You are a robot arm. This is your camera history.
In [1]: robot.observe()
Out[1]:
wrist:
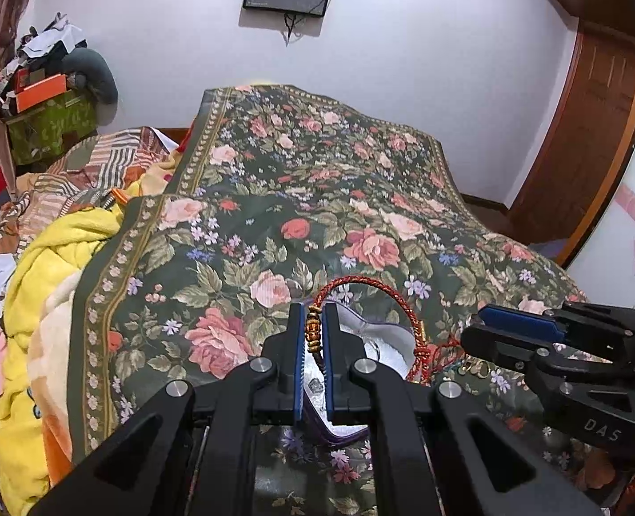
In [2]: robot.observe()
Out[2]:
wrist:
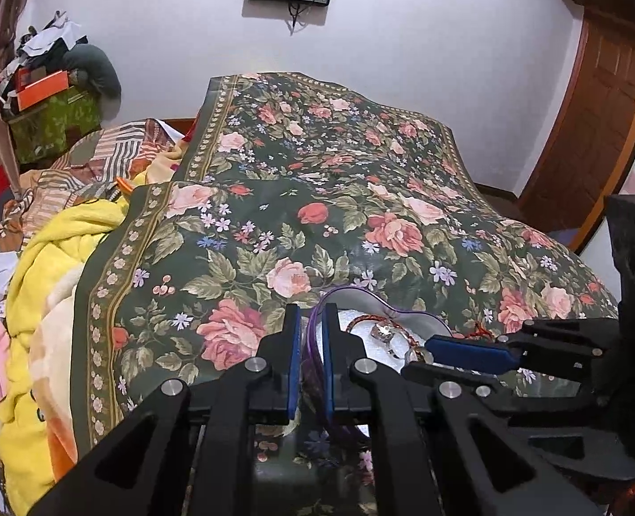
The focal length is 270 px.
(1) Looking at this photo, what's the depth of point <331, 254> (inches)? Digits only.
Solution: 9.0
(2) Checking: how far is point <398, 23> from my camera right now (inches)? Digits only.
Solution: 39.4
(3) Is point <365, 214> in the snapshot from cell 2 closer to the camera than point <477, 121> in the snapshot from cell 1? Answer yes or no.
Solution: Yes.
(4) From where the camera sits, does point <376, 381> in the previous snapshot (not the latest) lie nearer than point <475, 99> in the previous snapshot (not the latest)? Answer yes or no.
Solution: Yes.
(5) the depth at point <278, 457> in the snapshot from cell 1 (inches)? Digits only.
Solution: 5.3
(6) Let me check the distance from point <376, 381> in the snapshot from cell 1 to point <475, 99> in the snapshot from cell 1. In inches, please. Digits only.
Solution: 77.1
